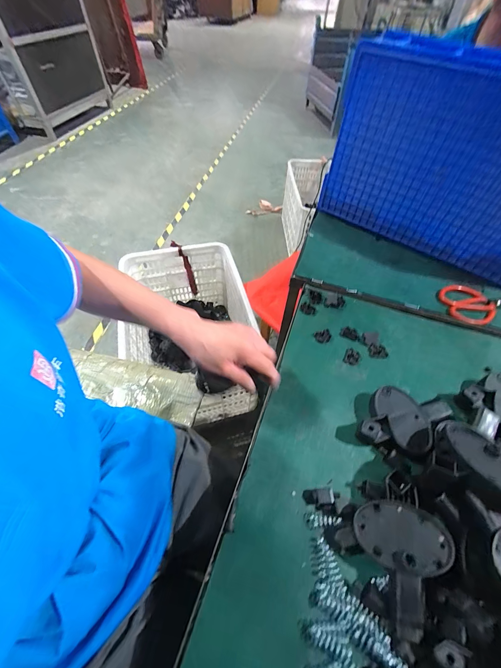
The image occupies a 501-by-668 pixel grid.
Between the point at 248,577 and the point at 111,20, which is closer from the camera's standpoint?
the point at 248,577

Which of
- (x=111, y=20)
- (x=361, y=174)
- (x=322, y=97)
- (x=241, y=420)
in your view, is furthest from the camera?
(x=322, y=97)

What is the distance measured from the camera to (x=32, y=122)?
1757 millimetres

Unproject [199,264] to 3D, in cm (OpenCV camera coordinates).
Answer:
(-21.8, -29.5, 115.6)

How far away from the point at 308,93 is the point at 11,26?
185.6 centimetres

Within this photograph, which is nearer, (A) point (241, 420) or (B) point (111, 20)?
(A) point (241, 420)

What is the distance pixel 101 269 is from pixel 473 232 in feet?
2.192

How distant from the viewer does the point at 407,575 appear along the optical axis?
0.286m

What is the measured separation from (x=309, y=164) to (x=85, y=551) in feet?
6.200

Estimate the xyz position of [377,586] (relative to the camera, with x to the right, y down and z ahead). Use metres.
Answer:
(0.142, 0.283, 0.304)

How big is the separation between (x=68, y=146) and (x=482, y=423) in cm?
264.2

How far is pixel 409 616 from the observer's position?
0.273 m

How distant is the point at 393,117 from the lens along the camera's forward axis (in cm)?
50.4

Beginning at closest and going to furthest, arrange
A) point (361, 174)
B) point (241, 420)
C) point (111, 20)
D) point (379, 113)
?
1. point (379, 113)
2. point (361, 174)
3. point (241, 420)
4. point (111, 20)

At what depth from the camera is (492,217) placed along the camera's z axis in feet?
1.615

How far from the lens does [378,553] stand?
300 mm

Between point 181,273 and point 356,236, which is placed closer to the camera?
point 356,236

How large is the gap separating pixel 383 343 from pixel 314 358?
133 millimetres

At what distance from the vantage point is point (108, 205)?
1.809 m

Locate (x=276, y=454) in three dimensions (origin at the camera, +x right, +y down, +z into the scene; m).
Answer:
(0.038, 0.176, 0.394)

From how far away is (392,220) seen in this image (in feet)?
2.067

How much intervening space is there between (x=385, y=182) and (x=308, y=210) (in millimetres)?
803

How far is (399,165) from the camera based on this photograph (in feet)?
1.789
